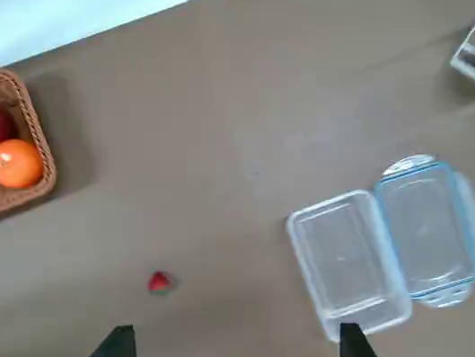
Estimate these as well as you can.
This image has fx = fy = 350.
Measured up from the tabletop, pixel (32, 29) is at 2.6 centimetres.
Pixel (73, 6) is 3.5 centimetres above the tabletop.
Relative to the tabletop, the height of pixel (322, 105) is 0.0 centimetres.
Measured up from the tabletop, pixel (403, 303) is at 3.8 centimetres.
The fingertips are 40.6 centimetres off the tabletop.
